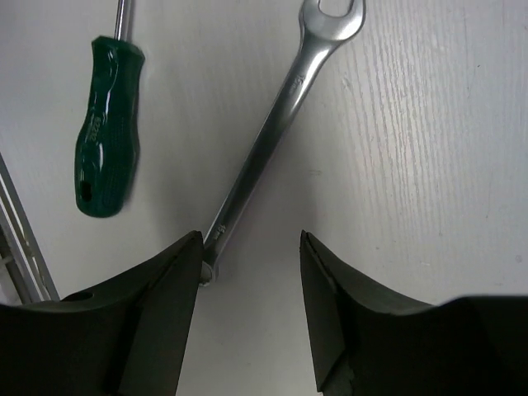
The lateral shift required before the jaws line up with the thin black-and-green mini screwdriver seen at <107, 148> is 0.078 meters to the left.
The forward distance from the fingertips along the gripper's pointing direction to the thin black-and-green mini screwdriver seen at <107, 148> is 0.049 meters.
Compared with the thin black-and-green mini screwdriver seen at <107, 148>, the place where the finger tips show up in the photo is lower.
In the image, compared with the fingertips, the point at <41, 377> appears lower.
